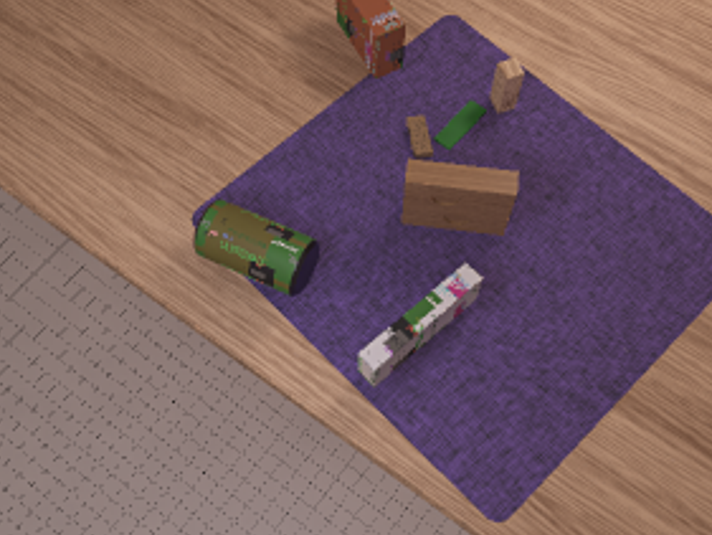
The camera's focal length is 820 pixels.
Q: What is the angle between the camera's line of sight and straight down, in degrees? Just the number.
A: 25
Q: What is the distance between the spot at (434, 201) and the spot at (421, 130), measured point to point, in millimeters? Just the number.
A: 132
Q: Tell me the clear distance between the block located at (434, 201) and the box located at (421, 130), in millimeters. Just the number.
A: 59
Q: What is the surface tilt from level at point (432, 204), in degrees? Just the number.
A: 89
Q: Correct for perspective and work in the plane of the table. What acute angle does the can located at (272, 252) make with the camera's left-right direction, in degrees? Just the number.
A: 26
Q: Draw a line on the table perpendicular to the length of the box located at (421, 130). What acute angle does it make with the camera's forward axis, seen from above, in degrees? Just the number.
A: 81
